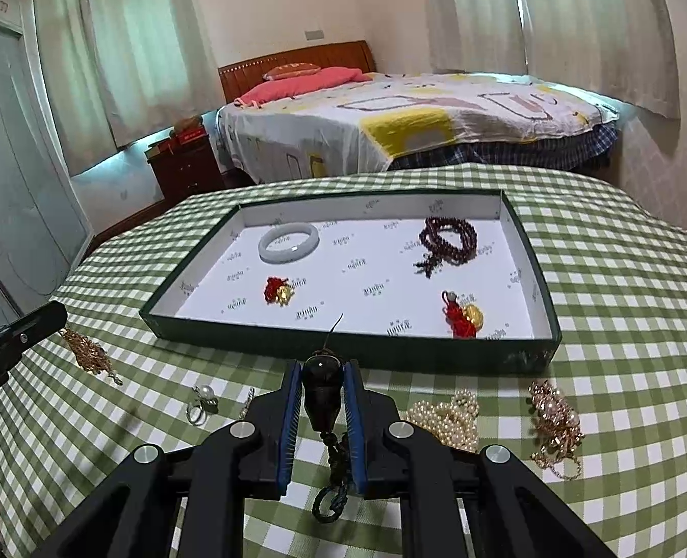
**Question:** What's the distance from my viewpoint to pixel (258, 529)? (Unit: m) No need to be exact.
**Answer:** 0.13 metres

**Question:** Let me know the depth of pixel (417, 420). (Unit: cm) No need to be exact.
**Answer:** 16 centimetres

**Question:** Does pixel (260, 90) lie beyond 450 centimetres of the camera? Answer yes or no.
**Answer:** no

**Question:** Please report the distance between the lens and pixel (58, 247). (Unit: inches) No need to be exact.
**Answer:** 55 inches

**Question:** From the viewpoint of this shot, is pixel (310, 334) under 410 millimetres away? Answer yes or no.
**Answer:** yes

